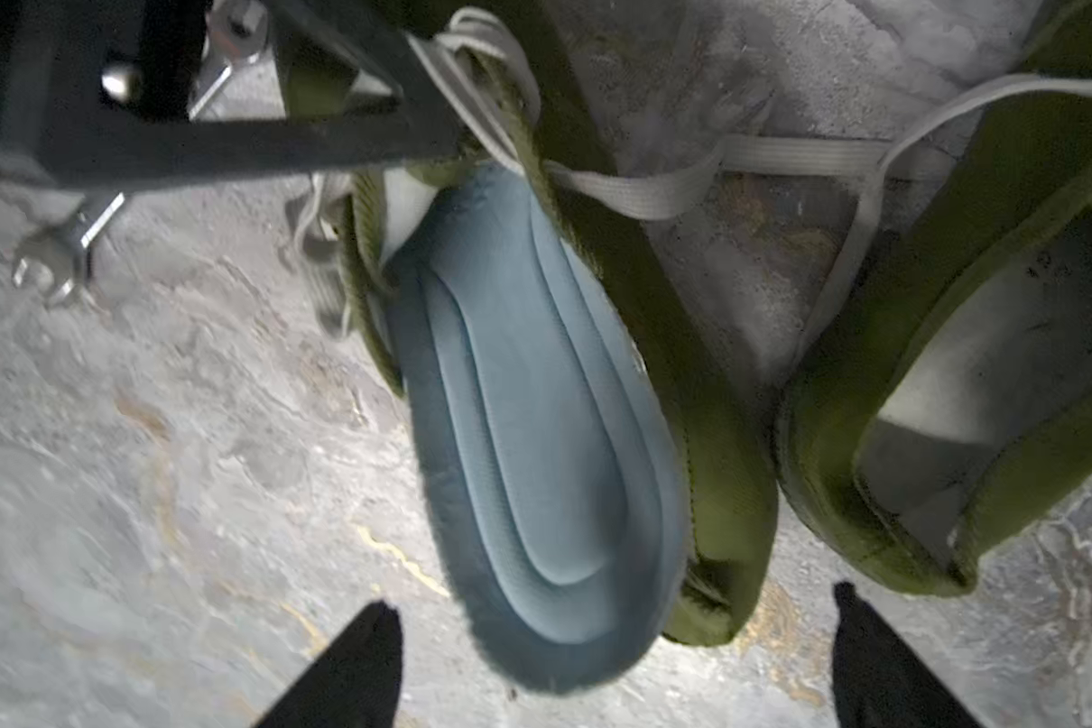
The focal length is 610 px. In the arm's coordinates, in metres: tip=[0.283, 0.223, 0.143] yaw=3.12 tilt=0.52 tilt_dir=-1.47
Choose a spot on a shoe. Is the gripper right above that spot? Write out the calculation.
Shoe: pixel (722, 485)
Spot straight below the gripper: (649, 457)
Gap right in the picture ≈ 0.023 m
Gap up in the picture ≈ 0.002 m
Picture right, in the arm's axes = (cos(yaw), sin(yaw)) = (cos(3.12), sin(3.12)) = (-1.000, 0.022)
Picture up, in the arm's axes = (-sin(yaw), cos(yaw)) = (-0.022, -1.000)
Move = gap right × picture right + gap up × picture up = 0.023 × (-1.000, 0.022) + 0.002 × (-0.022, -1.000) = (-0.023, -0.001) m
Target = tip + move = (0.283, 0.223) + (-0.023, -0.001) = (0.260, 0.222) m
Length of the move = √((-0.023)² + (-0.001)²) = 0.023 m
Lined up (within 0.02 m)? 0.023 ≥ 0.02, so no
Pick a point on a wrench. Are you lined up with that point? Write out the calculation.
Wrench: pixel (60, 253)
Spot straight below the gripper: (649, 457)
Gap right in the picture ≈ -0.243 m
Gap up in the picture ≈ 0.074 m
Picture right, in the arm's axes = (cos(yaw), sin(yaw)) = (cos(3.12), sin(3.12)) = (-1.000, 0.022)
Picture up, in the arm's axes = (-sin(yaw), cos(yaw)) = (-0.022, -1.000)
Move = gap right × picture right + gap up × picture up = -0.243 × (-1.000, 0.022) + 0.074 × (-0.022, -1.000) = (0.241, -0.079) m
Target = tip + move = (0.283, 0.223) + (0.241, -0.079) = (0.524, 0.144) m
Length of the move = √(0.241² + (-0.079)²) = 0.254 m
Lined up (within 0.02 m)? 0.254 ≥ 0.02, so no
